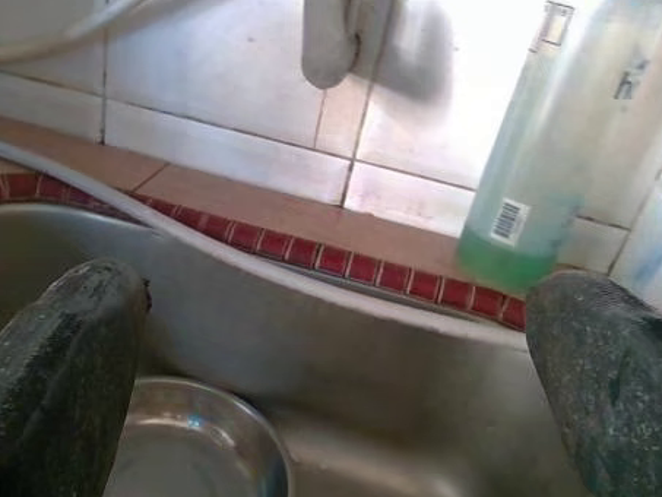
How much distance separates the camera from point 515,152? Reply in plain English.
Around 0.353 metres.

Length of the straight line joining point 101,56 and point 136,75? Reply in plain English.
They're about 0.029 metres apart.

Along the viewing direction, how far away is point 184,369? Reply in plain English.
Point 184,369 sits about 0.424 metres away.

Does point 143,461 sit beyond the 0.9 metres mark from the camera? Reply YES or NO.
NO

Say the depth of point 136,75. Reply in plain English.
About 0.417 metres from the camera.

